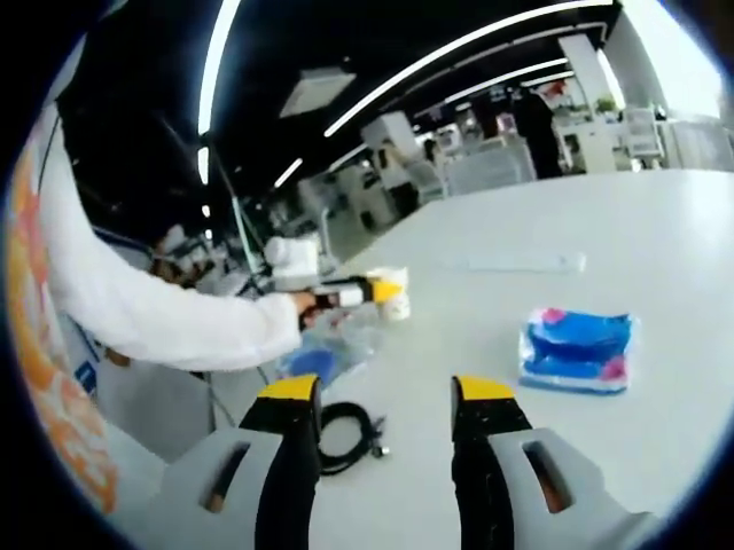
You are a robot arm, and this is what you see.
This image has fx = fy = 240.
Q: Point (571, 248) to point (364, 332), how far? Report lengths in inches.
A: approx. 15.8 inches
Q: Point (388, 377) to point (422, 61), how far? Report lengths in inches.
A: approx. 173.5 inches
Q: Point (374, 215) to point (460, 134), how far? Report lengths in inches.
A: approx. 82.1 inches
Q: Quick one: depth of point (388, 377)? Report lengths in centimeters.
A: approx. 31.1 centimeters
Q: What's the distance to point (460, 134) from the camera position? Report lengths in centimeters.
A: approx. 303.4 centimeters
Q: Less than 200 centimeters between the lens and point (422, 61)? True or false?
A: false
